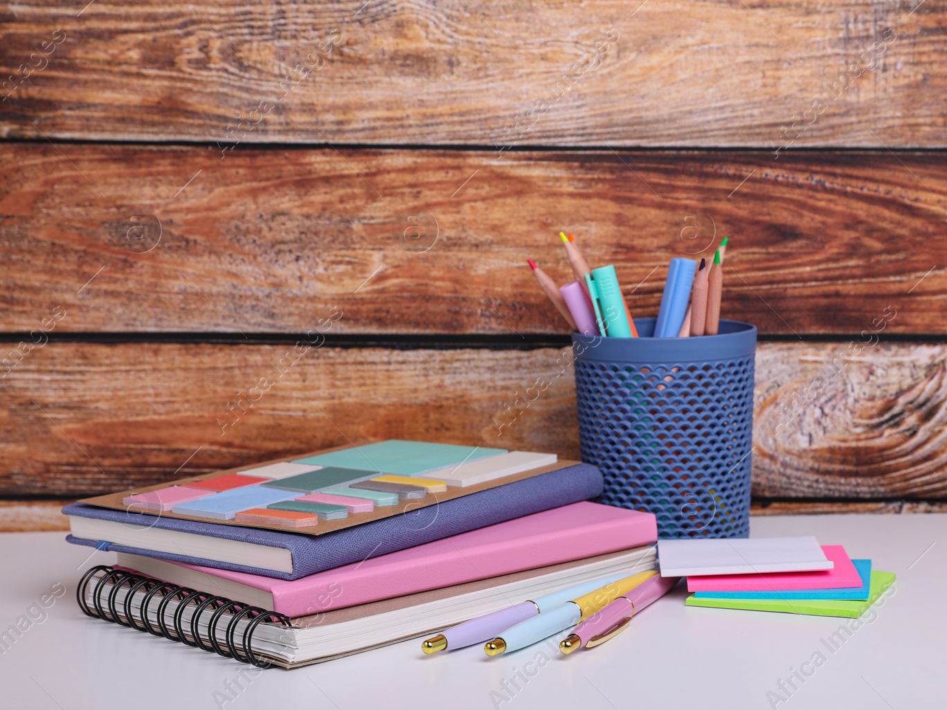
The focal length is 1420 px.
To grasp the blue pencil holder cup, the gripper must open about 0.080 meters.
Measured from the camera, the farther of the mint green sticky note at (401, 457) and the spiral notebook at (325, 625) is the mint green sticky note.
Setting the mint green sticky note at (401, 457) against the pink notebook at (440, 559), the bigger one is the pink notebook.
Ranking the blue pencil holder cup and the lavender pen at (509, 616) by depth, the farther comes out as the blue pencil holder cup.
Measured end to end, the spiral notebook at (325, 625) is approximately 0.212 meters.
